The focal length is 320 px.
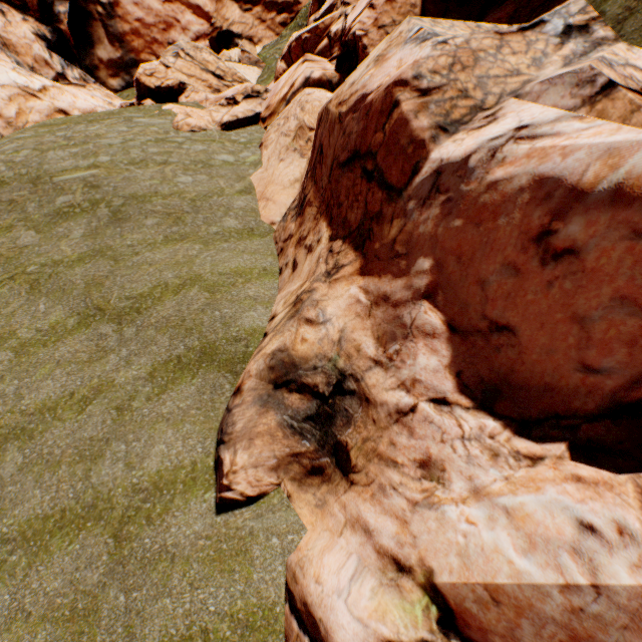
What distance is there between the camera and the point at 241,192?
49.8ft

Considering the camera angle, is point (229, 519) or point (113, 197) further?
point (113, 197)

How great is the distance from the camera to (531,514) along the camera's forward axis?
4.11m

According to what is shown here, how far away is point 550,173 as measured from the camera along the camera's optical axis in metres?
4.24

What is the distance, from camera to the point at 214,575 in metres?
6.14

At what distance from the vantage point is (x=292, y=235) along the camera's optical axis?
1127cm

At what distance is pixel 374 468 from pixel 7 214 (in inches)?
719

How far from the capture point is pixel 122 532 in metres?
6.90

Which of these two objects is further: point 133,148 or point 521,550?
point 133,148

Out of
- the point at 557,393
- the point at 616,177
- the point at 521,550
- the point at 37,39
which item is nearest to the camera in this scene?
the point at 616,177

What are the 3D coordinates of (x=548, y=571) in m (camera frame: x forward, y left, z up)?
(3.67, -2.60, -2.86)

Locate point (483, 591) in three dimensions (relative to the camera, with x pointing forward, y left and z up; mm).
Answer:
(4133, -2086, -3481)

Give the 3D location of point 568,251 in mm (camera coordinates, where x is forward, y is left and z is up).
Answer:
(4078, -3141, 886)

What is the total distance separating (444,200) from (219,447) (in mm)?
6865

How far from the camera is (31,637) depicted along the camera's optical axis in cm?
617

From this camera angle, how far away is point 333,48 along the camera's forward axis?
67.2ft

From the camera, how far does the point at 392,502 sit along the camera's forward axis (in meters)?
5.64

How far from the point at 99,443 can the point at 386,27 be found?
69.9ft

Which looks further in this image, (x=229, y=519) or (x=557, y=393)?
(x=229, y=519)

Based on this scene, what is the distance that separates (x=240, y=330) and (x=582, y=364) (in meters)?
7.81

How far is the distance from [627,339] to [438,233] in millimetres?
3067

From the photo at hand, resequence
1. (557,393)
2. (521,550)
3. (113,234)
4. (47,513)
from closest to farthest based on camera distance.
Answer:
(521,550), (557,393), (47,513), (113,234)

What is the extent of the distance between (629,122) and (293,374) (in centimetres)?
711
